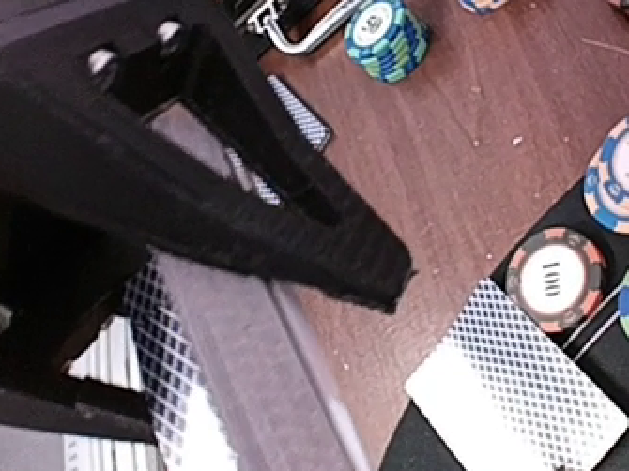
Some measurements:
Q1. please estimate depth for point (481,188)
Report lengths in mm.
A1. 271mm, roughly.

Q2. Find the depth of point (107,25). Report lengths in mm.
A2. The camera is 102mm from point (107,25).

Q3. distance from camera to point (534,100)? Report lengths in mm.
A3. It's roughly 262mm from the lens.

Q4. What's the distance from my viewpoint to point (162,181)? Report lengths in mm.
A4. Approximately 94mm.

Q5. Can you tell me which is farther away, point (477,244) or point (199,466)?
A5. That would be point (477,244).

Q6. Distance of point (571,445) from camera < 100mm?
A6. No.

